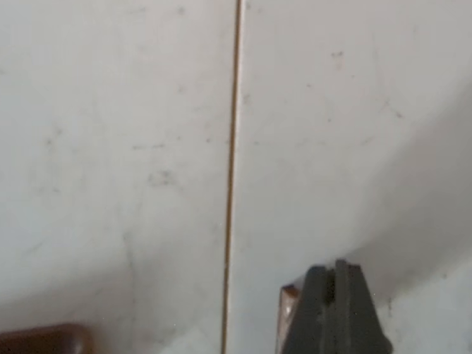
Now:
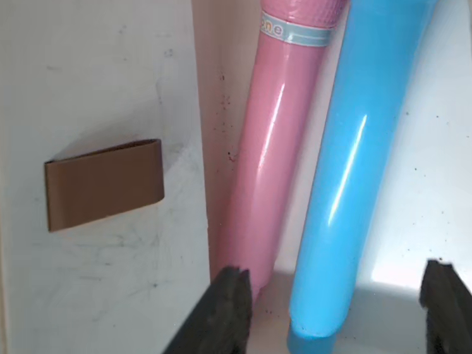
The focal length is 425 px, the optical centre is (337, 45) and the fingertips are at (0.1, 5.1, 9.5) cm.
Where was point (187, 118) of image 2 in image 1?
[190, 288]
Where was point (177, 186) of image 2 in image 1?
out of view
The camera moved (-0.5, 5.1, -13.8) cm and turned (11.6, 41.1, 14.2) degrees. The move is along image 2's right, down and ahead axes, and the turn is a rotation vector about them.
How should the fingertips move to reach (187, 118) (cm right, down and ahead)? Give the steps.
Same point in image 1: (190, 288)
Lens distortion: small
Without the rotation = (190, 288) rotated by (-11.6, -41.1, -14.2) degrees = (-332, 863)
Parallax in y = 863 − 118 = 745 px
Pixels from centre = 863 − 45 = 818 px
Depth = (focal length × move down − pixels from centre × move ahead) ÷ parallax = (425 × 5.1 − 818 × (-13.8)) ÷ 745 = (2167.5 − (-11288.4)) ÷ 745 = 13455.9 ÷ 745 = 18.1 cm
Right of the camera ≈ -6.4 cm
Down from the camera ≈ 2.9 cm
From the fingertips = (right, down, depth) − fingertips = (-6.4, 2.9, 18.1) − (0.1, 5.1, 9.5) = (-6.5, -2.2, 8.6) cm
Between the fingers? no
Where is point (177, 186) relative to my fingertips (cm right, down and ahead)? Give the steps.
Same point in image 1: out of view, so can't triangulate
Depth ≈ 17.5 cm
Right of the camera ≈ -6.6 cm
Down from the camera ≈ 5.4 cm
From the fingertips = (right, down, depth) − fingertips = (-6.6, 5.4, 17.5) − (0.1, 5.1, 9.5) = (-6.7, 0.3, 8.0) cm
Between the fingers? no
